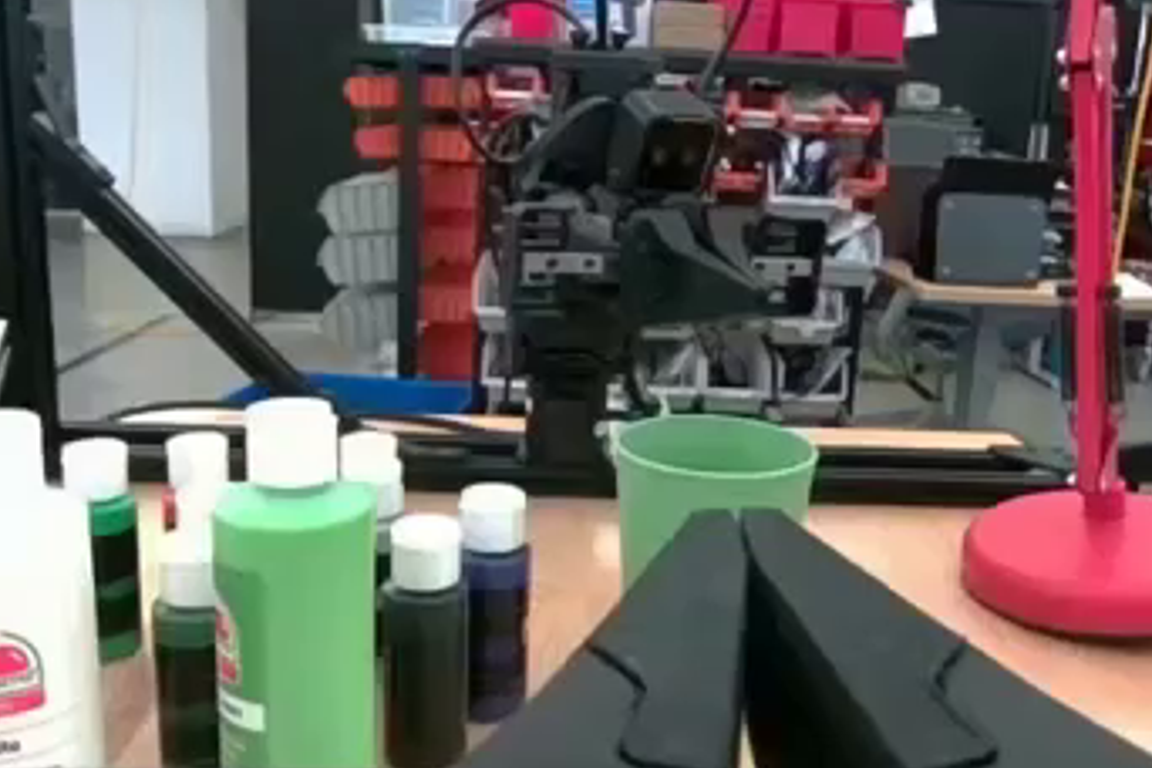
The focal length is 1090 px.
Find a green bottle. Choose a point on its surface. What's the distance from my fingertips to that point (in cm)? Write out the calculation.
Where the fingertips would meet: pixel (729, 553), depth ≈ 10.9 cm
Green bottle: pixel (294, 523), depth ≈ 32.2 cm
Forward = object depth - fingertip depth = 32.2 - 10.9 = 21.3 cm
Right of the fingertips ≈ -10.8 cm
Down from the fingertips ≈ 2.8 cm
Total distance = √(forward² + right² + down²) = √(21.3² + (-10.8)² + 2.8²) = 24.0 cm
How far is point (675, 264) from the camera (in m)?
0.53
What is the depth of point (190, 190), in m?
5.15
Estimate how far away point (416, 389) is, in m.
2.55
